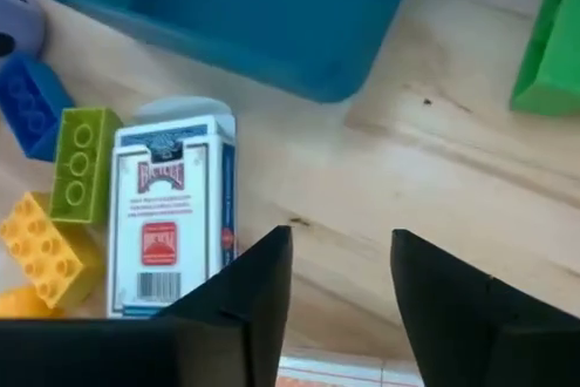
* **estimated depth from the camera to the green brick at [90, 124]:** 8 inches
